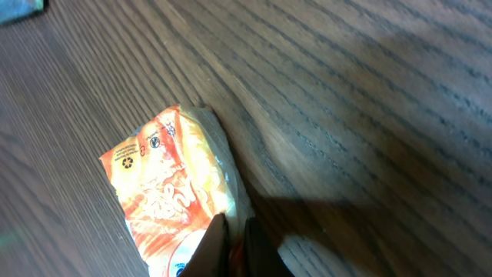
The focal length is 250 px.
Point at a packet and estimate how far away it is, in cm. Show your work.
Position in the image: (173, 175)
Endpoints: (125, 212), (233, 165)
Size in pixels = sqrt((233 - 125)**2 + (212 - 165)**2) = 118 px
Real size ~ 5.1 cm
Distance from the camera = focal length * real size / size in pixels = 250 * 5.1 / 118 = 10.8 cm
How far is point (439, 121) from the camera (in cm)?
7.9
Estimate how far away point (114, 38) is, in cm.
14.1
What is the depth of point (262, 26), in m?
0.103
